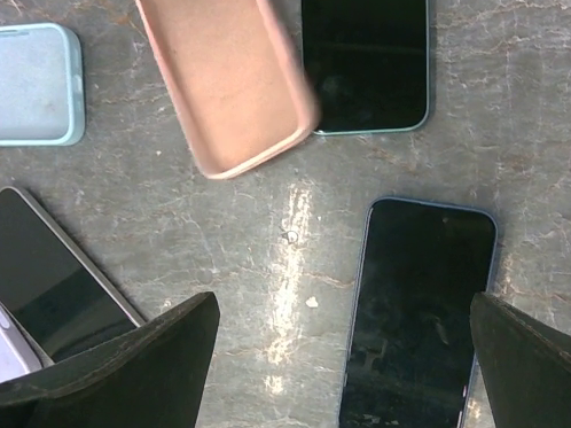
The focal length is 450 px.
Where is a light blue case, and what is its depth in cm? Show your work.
Location: (33, 72)
Endpoints: (34, 24), (34, 145)
Size in the image = 145 - 24 = 121 px
Actual size: about 8.1 cm
Depth = focal length * actual size / size in the image = 450 * 8.1 / 121 = 30.1 cm
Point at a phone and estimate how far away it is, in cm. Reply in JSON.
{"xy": [428, 251], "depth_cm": 24.3}
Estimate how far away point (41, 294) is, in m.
0.301
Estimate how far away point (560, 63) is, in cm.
23.1
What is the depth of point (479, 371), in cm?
25.2
